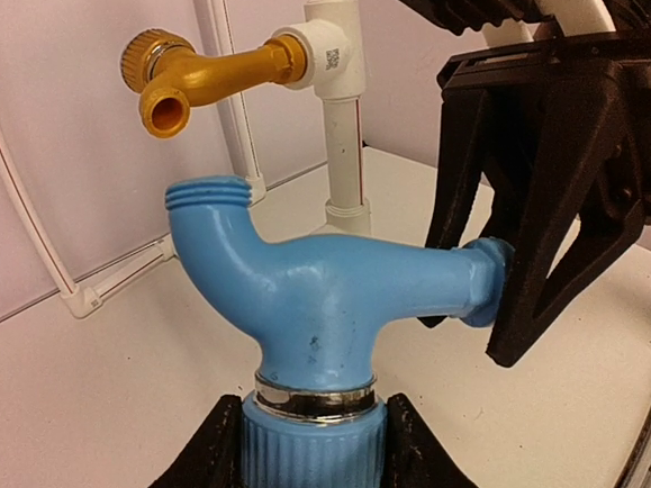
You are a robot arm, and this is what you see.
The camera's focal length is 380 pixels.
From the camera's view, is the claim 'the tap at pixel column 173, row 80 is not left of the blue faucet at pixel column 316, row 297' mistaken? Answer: yes
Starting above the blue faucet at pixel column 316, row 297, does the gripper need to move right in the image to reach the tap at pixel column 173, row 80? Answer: no
